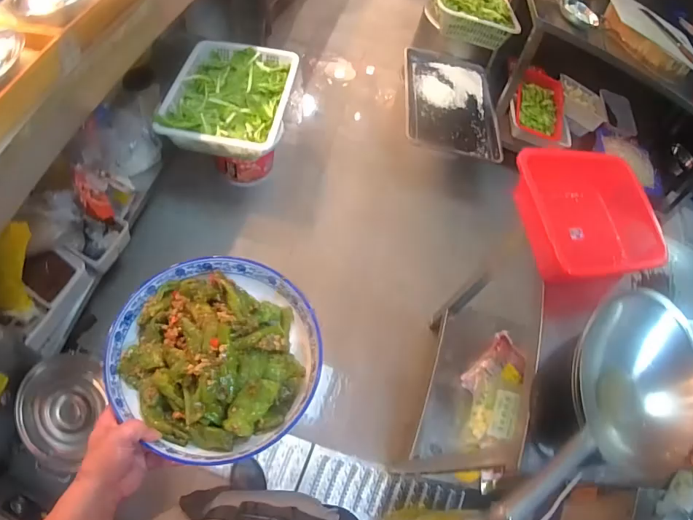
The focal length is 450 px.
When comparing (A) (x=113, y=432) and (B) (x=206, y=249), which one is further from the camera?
(B) (x=206, y=249)

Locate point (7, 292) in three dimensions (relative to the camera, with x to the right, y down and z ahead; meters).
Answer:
(-0.944, 0.113, 1.012)

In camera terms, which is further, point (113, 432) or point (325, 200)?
point (325, 200)

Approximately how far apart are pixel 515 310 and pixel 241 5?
1.558 meters

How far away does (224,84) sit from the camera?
1.470m

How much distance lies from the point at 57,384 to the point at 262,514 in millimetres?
936

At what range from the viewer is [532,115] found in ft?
5.869

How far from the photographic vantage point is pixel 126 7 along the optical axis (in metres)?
0.893

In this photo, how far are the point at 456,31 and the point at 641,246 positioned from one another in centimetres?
128.7

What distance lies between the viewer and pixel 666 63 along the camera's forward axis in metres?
1.241

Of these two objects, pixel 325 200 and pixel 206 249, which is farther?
pixel 325 200

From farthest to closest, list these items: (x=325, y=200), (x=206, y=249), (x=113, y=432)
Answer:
(x=325, y=200)
(x=206, y=249)
(x=113, y=432)

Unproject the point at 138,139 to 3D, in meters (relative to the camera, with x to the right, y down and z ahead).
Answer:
(-0.727, -0.428, 1.435)

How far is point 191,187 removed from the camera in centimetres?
168.8

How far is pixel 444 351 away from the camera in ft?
4.481

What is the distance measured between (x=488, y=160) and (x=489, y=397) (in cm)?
92.1

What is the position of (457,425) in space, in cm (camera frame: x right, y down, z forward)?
(34.8, 49.1, 126.7)

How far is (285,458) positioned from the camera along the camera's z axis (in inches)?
51.30

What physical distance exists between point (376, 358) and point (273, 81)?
104.2cm

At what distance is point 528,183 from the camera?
78.2cm

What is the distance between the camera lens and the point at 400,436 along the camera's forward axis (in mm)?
1416

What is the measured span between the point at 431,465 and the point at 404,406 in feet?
0.875

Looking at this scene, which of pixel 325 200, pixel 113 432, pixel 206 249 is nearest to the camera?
pixel 113 432
